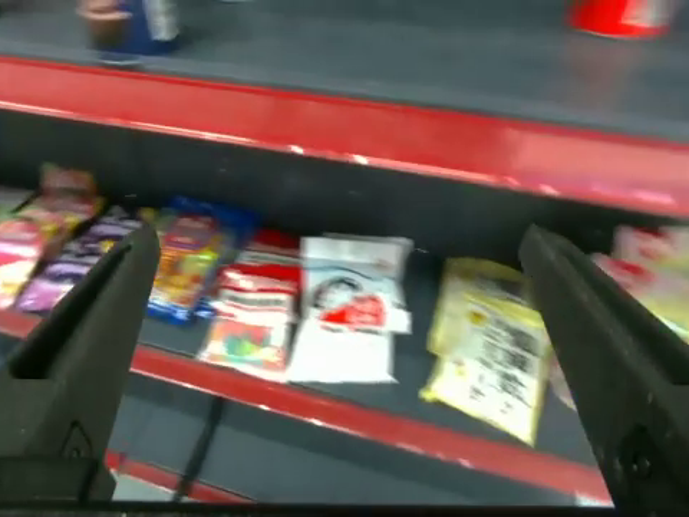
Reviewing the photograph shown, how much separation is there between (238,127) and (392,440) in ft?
1.510

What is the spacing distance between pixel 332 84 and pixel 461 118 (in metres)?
0.090

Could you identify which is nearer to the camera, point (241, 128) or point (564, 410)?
point (241, 128)

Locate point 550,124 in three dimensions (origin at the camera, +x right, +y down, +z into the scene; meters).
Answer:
(0.124, -0.081, 0.298)

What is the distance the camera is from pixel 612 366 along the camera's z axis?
0.091m

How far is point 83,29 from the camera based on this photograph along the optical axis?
1.337ft

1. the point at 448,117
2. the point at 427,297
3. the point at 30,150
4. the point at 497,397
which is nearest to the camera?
the point at 448,117

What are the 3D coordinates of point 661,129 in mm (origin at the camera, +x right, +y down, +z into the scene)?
(183, -75, 291)

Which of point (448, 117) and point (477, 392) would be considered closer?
point (448, 117)

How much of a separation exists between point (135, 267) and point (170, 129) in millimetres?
274

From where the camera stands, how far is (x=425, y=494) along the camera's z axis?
918 millimetres

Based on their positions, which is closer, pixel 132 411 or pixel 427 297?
pixel 427 297

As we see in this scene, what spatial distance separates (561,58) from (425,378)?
1.363 ft

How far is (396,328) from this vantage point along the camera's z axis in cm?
67.0

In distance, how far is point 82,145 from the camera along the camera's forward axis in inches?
32.28

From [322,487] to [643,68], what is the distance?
85.0 cm

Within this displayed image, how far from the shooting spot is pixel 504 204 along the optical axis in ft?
2.352

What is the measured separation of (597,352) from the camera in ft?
0.315

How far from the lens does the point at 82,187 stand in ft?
2.913

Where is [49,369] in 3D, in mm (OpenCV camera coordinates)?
(-52, 20, 78)

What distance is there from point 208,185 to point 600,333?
0.788 metres

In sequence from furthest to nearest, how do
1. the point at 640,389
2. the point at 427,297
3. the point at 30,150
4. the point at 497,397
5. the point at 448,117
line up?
the point at 30,150 → the point at 427,297 → the point at 497,397 → the point at 448,117 → the point at 640,389

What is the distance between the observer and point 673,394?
3.16 inches
